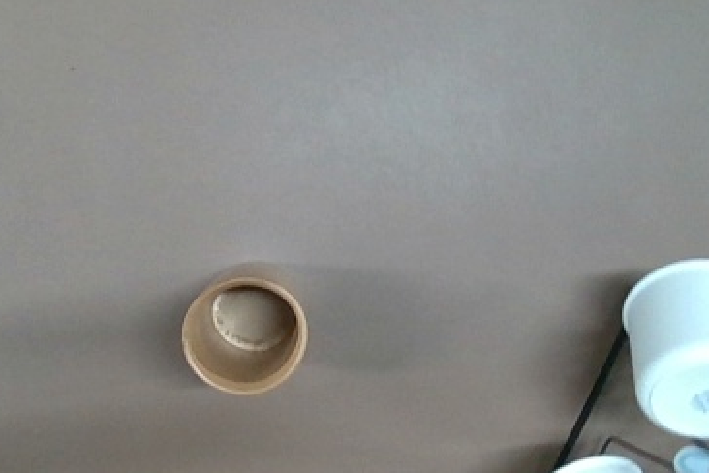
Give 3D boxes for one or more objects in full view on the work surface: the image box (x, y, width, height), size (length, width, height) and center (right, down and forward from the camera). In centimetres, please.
1. brown cup: [182, 264, 126, 131], [8.4, 7.9, 10.4], [-8.1, 6.5, 55.5] cm

